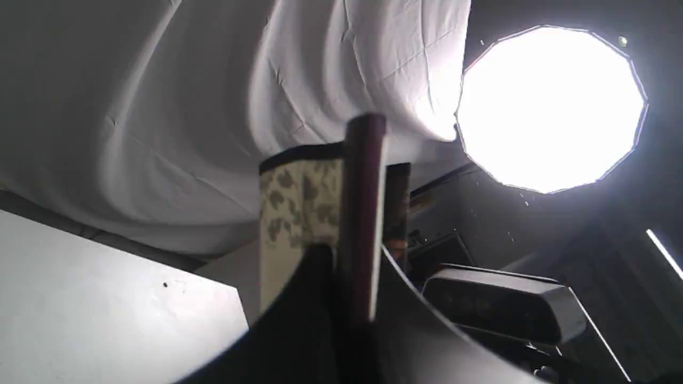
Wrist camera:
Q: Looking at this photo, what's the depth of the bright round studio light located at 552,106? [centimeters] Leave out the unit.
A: 255.0
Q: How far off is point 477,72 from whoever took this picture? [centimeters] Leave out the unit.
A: 243.4
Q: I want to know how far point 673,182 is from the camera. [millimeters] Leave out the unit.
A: 3505
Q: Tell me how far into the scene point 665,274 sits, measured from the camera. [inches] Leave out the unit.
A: 151.6
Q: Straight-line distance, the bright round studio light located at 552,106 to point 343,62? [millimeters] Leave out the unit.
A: 1417
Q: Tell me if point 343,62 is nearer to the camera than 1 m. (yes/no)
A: No
